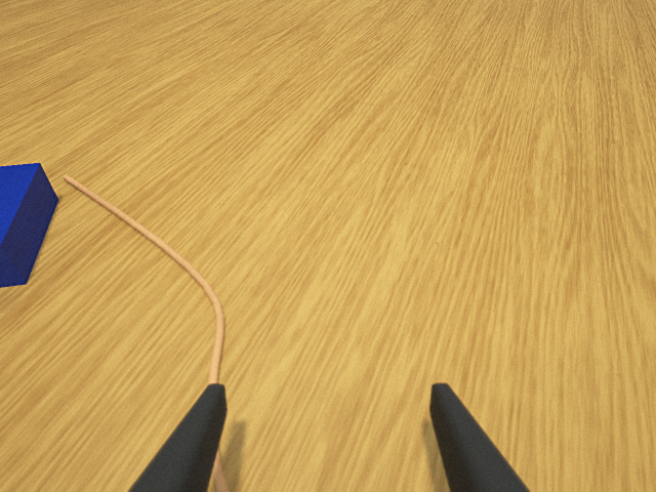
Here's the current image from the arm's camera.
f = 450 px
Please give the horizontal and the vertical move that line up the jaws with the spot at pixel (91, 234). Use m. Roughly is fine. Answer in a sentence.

To point right at the spot at pixel (91, 234), I need to shift 0.11 m to the left and 0.01 m up.

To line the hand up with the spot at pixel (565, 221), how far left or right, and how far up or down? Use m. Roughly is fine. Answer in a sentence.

Pointing the fingers straight at the spot at pixel (565, 221) calls for a shift of 0.12 m to the right and 0.02 m up.

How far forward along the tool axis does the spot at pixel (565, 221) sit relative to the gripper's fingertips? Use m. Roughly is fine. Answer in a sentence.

To be level with the spot at pixel (565, 221), the gripper must still advance 0.11 m.

